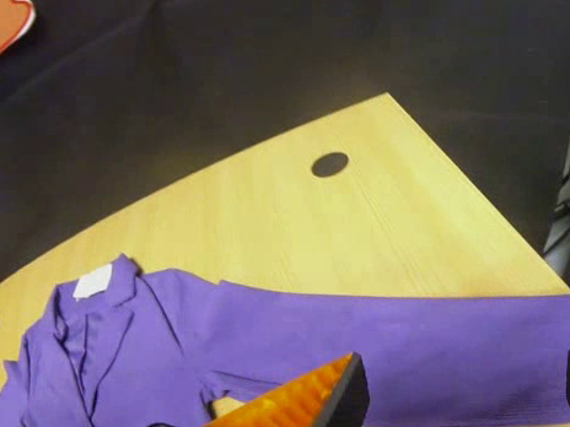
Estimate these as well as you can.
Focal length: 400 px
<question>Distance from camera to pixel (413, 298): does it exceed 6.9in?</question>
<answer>yes</answer>
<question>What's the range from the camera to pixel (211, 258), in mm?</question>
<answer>That's 505mm.</answer>
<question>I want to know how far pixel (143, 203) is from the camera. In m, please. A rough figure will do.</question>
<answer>It's 0.70m away.</answer>
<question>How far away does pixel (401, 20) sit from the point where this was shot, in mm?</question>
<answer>Around 499mm.</answer>
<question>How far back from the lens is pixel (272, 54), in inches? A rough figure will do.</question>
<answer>It's 21in away.</answer>
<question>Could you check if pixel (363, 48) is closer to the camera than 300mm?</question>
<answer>no</answer>
